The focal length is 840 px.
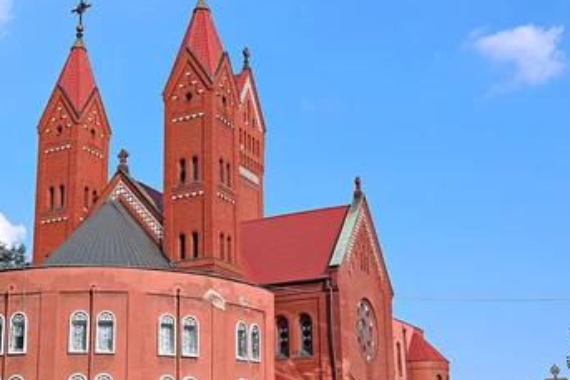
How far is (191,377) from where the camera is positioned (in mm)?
35095

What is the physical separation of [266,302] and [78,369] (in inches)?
416

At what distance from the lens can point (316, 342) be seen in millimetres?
47739

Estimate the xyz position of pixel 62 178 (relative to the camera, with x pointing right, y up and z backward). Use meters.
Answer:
(-13.13, 0.72, -48.77)

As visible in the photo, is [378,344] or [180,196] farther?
[378,344]

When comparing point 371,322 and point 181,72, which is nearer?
point 181,72

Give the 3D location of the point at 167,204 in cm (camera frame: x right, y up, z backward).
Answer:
(-621, -78, -4398)

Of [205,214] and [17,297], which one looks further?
[205,214]

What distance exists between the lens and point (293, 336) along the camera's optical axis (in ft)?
160

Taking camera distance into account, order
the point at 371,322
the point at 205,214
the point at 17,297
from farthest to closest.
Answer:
1. the point at 371,322
2. the point at 205,214
3. the point at 17,297

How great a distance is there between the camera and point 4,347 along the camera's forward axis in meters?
34.0

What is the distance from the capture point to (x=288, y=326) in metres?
49.2

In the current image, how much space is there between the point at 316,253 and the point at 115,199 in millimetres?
12528

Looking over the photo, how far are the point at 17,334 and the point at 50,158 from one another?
17565 millimetres

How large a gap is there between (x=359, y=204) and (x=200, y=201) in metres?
14.2

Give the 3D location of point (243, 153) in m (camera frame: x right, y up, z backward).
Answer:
(-2.97, 2.59, -60.04)

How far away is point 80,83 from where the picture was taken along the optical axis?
50288mm

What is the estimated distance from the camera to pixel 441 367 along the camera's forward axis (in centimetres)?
6316

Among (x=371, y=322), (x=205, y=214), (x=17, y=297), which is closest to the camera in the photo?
(x=17, y=297)

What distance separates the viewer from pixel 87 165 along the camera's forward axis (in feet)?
162

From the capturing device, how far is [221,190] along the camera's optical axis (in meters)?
43.8

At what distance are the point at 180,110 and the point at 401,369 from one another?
26756mm

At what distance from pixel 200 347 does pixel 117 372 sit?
13.0 ft
